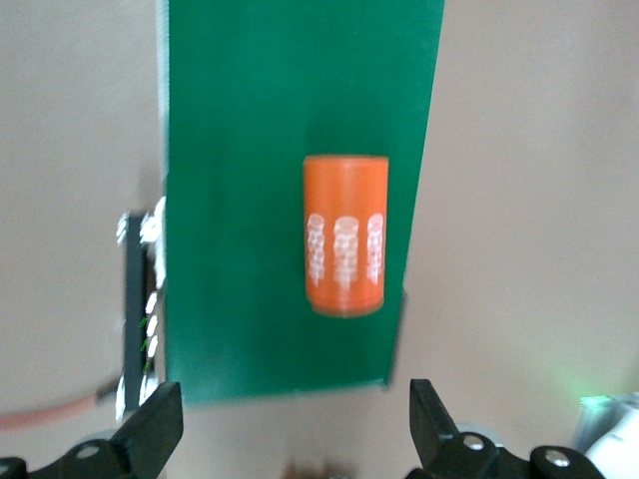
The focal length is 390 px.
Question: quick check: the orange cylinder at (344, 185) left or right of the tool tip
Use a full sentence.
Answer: To bring the tool in line with the orange cylinder, nudge it right.

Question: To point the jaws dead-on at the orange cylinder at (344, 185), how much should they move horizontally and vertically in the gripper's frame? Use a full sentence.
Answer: To center the orange cylinder at (344, 185) on the tool axis, the gripper moves 2.1 cm right and 8.9 cm up.

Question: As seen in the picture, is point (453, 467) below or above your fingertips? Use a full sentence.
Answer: In the picture, point (453, 467) is below the fingertips.

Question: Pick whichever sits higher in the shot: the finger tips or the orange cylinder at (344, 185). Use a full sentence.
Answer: In the shot, the orange cylinder at (344, 185) appears higher than the finger tips.

